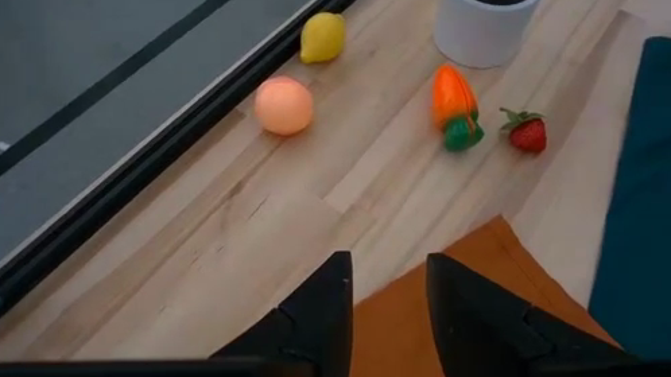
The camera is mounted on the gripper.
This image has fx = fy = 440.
what is distance between the surface at x=651, y=160 and the red strawberry at x=527, y=131
Give it in centimeters. Answer in JSON. -> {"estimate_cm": 12.3}
Camera-wise, the surface at x=131, y=27 or the red strawberry at x=527, y=131, which is closer? Answer in JSON. -> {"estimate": "red strawberry at x=527, y=131"}
which one closer to camera, the peach ball at x=284, y=105 or the surface at x=142, y=80? Answer in JSON. -> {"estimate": "peach ball at x=284, y=105"}
Determine whether the surface at x=10, y=74 is positioned at a distance of less than 300 cm from the camera. Answer in JSON. -> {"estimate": true}
What's the camera's distance to the orange carrot at x=453, y=94 (centimeters)? Answer in JSON. -> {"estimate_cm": 39.5}
Please verify whether the lens is less than 70 cm from the yellow lemon at x=321, y=38. Answer in JSON. -> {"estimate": true}
